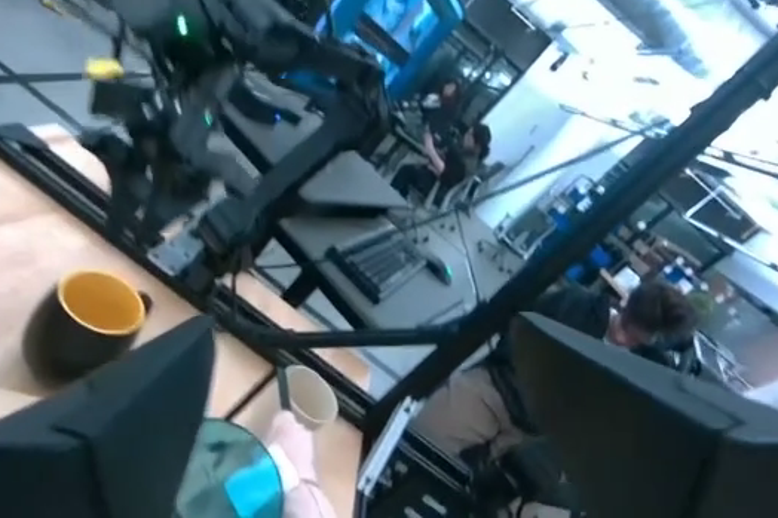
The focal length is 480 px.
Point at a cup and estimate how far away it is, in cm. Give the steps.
Position in the image: (92, 296)
Edge pixels: (48, 381), (116, 276)
Size in the image = sqrt((116 - 48)**2 + (381 - 276)**2) = 125 px
True size ~ 12.4 cm
Distance from the camera = focal length * true size / size in the image = 480 * 12.4 / 125 = 47.6 cm
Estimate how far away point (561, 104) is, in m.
4.95
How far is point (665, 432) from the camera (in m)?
0.07
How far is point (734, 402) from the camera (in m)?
0.07
